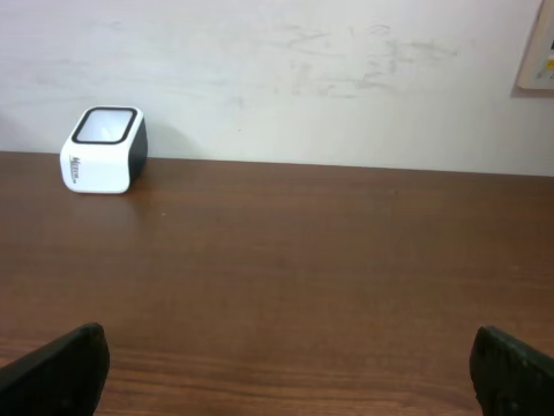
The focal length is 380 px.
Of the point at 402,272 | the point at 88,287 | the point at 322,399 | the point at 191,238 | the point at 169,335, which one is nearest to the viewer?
the point at 322,399

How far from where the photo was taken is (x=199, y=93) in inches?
23.34

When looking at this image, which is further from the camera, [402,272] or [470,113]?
[470,113]

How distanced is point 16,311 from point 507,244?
1.689 ft

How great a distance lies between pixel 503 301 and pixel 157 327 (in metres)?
0.321

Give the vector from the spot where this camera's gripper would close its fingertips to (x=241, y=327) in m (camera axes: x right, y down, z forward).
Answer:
(-0.032, 0.066, 0.221)

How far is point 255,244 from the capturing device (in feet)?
1.391

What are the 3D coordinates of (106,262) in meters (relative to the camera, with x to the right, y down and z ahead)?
(-0.174, 0.056, 0.388)

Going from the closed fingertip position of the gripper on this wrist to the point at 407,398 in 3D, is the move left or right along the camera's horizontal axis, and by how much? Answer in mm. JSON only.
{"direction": "right", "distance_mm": 91}

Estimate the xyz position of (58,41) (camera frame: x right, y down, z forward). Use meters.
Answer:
(-0.328, -0.250, 0.565)

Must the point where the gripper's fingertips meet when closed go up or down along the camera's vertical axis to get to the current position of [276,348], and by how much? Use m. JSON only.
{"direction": "down", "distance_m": 0.077}

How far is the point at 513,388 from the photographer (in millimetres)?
77

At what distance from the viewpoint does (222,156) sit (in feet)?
2.110

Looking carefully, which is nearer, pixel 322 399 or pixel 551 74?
pixel 322 399

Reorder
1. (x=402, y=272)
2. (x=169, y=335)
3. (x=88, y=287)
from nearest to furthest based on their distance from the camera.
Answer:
(x=169, y=335) → (x=88, y=287) → (x=402, y=272)

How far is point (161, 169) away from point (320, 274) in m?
0.339

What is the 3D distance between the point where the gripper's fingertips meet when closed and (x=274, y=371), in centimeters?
20.4

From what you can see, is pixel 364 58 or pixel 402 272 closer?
pixel 402 272

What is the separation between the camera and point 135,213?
479 mm

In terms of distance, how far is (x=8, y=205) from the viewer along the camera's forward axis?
0.488m

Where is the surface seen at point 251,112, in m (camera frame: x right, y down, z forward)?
(-0.041, -0.153, 0.604)

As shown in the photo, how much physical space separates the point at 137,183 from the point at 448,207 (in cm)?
44.7

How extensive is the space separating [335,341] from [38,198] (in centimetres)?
43.4

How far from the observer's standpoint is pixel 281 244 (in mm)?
425

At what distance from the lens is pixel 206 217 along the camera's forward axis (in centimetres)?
47.2

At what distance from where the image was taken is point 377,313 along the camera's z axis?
33.3 cm

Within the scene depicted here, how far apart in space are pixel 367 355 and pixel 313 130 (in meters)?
0.401
